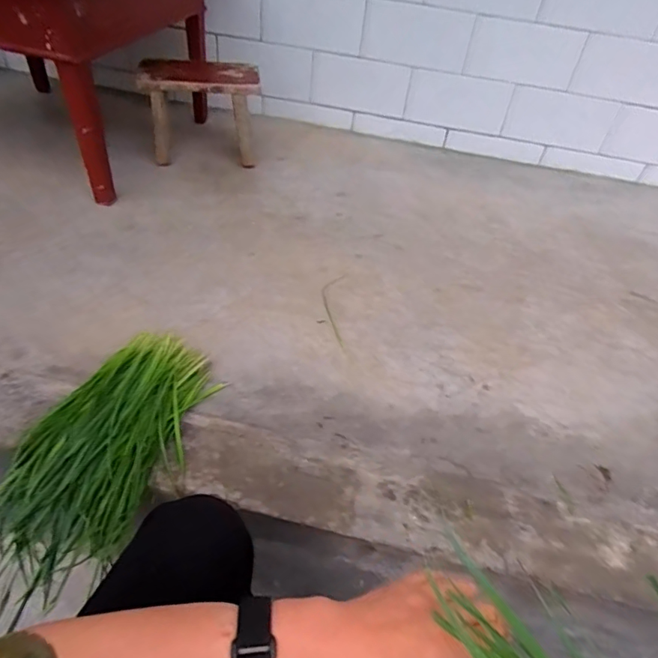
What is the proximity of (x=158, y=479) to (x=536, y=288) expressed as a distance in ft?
2.720

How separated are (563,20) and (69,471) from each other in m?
1.496

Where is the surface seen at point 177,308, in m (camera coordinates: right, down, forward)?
(-0.259, -0.035, 0.823)

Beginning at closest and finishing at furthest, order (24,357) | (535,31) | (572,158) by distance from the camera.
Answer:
(24,357) → (535,31) → (572,158)

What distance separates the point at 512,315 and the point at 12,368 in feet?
2.778

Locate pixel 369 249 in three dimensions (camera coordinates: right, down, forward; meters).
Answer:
(0.086, -0.170, 1.034)

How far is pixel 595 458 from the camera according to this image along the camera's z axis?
26.83 inches

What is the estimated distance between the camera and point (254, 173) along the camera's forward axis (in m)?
1.241

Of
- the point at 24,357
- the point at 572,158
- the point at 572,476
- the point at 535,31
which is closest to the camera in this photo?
the point at 572,476

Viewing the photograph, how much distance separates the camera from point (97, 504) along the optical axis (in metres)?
0.558

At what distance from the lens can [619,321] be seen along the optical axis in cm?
92.5

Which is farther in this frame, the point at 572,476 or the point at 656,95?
the point at 656,95

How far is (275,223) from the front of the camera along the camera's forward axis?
1.087m

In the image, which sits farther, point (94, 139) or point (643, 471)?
point (94, 139)

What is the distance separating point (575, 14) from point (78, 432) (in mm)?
1478

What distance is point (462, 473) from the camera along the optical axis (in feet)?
2.133

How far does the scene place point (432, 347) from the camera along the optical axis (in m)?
0.825

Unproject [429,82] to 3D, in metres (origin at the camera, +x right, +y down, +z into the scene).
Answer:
(0.293, -0.716, 1.397)

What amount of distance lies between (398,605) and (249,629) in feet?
0.345

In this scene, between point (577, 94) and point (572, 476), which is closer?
point (572, 476)

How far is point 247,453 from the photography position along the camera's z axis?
0.639m

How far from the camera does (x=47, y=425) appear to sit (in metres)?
0.627

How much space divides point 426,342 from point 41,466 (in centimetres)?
59.1
